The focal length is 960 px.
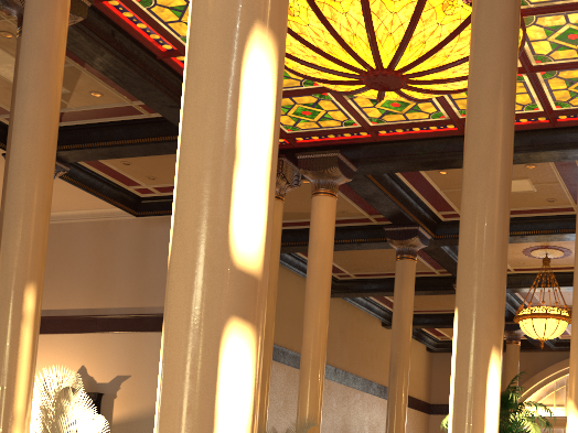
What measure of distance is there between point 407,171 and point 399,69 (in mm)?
3809

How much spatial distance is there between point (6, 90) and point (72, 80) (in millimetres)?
1073

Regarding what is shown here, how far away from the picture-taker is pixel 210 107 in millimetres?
3542

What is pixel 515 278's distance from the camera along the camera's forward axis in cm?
2040

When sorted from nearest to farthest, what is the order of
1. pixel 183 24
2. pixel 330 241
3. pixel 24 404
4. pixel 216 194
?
pixel 216 194 → pixel 24 404 → pixel 183 24 → pixel 330 241

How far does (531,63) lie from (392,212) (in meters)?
5.17

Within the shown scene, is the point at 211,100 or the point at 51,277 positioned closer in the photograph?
the point at 211,100

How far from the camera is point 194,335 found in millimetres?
3311

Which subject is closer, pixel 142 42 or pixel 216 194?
pixel 216 194

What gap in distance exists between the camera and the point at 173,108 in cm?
1295

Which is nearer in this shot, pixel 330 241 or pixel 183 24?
pixel 183 24

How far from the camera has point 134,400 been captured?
1755 cm

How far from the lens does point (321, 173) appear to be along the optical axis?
45.4 ft

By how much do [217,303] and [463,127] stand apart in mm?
10312

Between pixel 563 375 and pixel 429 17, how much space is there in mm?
19615

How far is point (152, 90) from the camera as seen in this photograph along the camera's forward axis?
493 inches

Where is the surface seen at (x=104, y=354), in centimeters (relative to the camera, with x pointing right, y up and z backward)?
(-333, -252, -1810)

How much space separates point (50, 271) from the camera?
62.9 feet

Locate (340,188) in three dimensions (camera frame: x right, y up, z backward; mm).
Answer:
(823, 440, -16223)

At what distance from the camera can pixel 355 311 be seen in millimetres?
24147

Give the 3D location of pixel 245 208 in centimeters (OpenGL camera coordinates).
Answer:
(-15, 2, -345)

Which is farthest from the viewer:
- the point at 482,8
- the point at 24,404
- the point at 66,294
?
the point at 66,294

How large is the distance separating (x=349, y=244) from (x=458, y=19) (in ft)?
28.2
